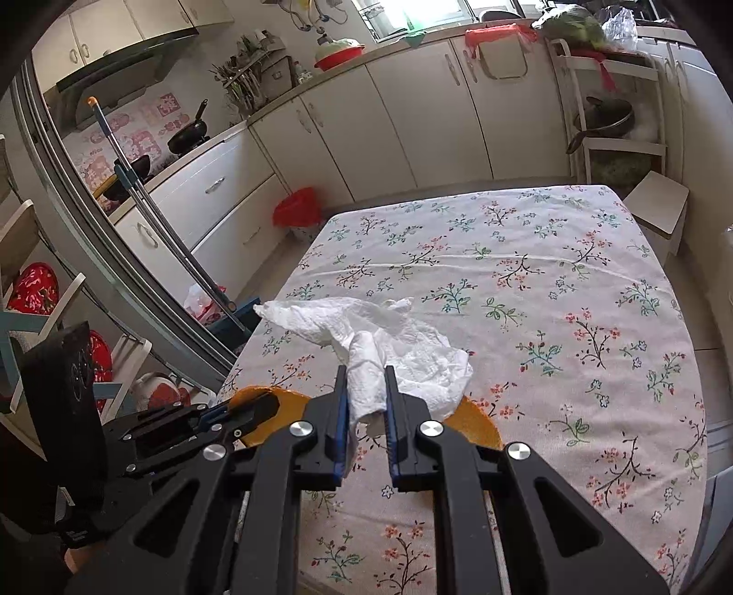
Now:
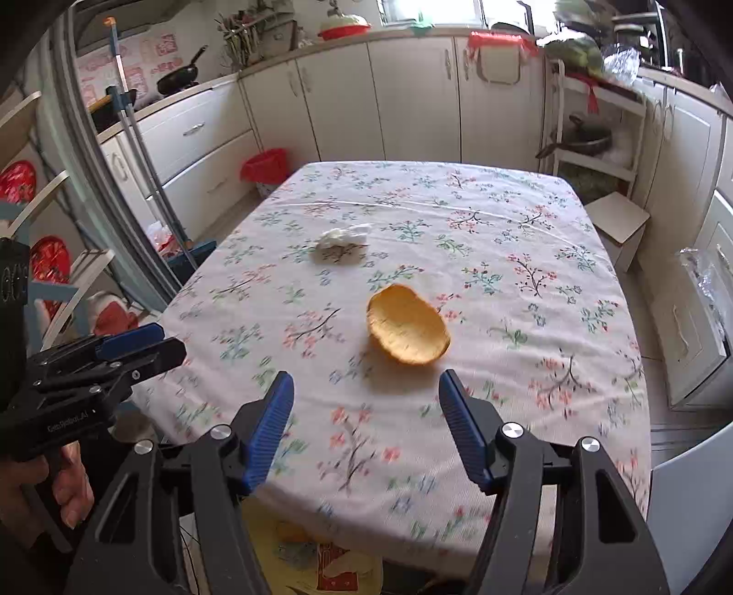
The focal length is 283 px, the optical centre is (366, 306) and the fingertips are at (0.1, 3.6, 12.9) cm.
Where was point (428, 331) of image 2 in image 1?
[483, 438]
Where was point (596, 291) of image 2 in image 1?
[662, 342]
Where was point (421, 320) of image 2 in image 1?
[475, 425]
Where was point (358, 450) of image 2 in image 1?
[412, 563]
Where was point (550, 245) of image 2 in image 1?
[609, 288]
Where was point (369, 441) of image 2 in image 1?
[422, 555]
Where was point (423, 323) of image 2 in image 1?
[477, 429]
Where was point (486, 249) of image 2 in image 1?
[541, 310]
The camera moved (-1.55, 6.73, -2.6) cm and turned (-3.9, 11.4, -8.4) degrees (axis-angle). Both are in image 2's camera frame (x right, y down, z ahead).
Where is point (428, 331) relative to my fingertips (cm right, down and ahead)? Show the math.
Same point in image 1: (483, 438)
Lens distortion: too large to triangulate
Estimated depth ≈ 19.9 cm
Right of the camera = (x - centre x) * depth / focal length = (428 - 366) * 19.9 / 283 = 4.4 cm
Down from the camera = (y - centre y) * depth / focal length = (331 - 306) * 19.9 / 283 = 1.8 cm
Offset = (right, down, depth) - fingertips = (4.4, 1.8, 19.9) - (0.1, 3.6, 12.9) = (4.3, -1.8, 7.0) cm
Is that point where the fingertips would close? no
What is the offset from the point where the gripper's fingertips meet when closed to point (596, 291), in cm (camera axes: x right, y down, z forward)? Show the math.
Same point in image 1: (662, 342)
Lens distortion: too large to triangulate
Estimated depth ≈ 20.6 cm
Right of the camera ≈ 22.3 cm
Down from the camera ≈ -1.4 cm
Offset = (right, down, depth) - fingertips = (22.3, -1.4, 20.6) - (0.1, 3.6, 12.9) = (22.2, -5.0, 7.7) cm
Is that point where the fingertips would close? no
